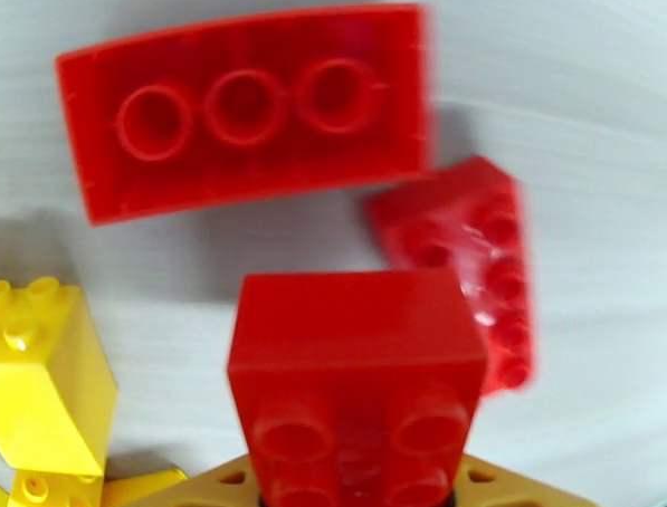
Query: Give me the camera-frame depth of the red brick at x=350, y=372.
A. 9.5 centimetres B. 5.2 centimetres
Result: B
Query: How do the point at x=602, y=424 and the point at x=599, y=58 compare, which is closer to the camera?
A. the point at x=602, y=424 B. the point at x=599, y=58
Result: B
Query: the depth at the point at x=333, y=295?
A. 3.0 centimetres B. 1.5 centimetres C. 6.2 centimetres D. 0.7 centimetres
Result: C
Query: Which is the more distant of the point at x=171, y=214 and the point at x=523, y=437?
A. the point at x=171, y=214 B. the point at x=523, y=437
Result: B
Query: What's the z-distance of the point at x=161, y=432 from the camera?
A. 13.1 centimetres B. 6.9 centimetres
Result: A
